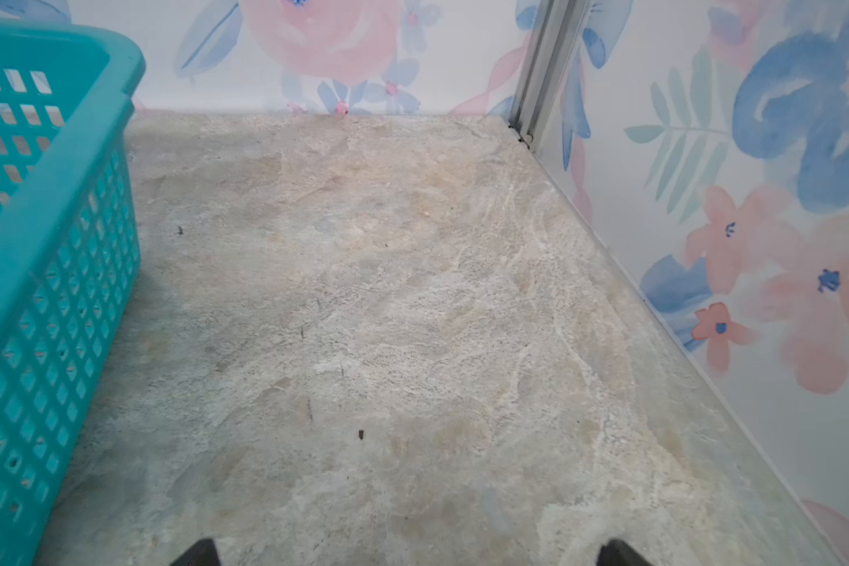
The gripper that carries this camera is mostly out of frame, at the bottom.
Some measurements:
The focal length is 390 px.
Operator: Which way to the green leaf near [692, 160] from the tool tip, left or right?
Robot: Right, I think.
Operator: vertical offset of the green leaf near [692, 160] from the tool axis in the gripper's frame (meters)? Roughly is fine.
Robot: Shift 0.07 m up.
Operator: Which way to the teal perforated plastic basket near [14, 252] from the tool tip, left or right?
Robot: Left, I think.
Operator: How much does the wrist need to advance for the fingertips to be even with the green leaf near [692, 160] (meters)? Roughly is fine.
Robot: 0.26 m.
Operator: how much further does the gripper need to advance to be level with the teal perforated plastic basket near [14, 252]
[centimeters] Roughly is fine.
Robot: About 6 cm.
